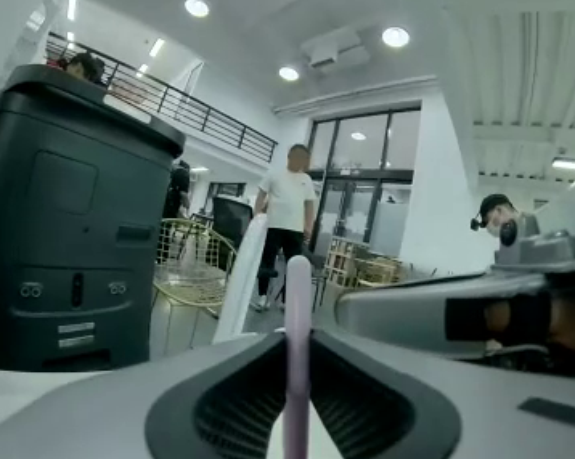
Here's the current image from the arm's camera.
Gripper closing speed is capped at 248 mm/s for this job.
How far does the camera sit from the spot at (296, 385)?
0.10 m.
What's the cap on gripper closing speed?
The gripper closing speed is capped at 248 mm/s.
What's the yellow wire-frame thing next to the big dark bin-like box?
It's a wire chair.
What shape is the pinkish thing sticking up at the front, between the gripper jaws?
It's a long, thin, straight stick with a rounded top.
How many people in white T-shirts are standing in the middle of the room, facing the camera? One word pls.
One
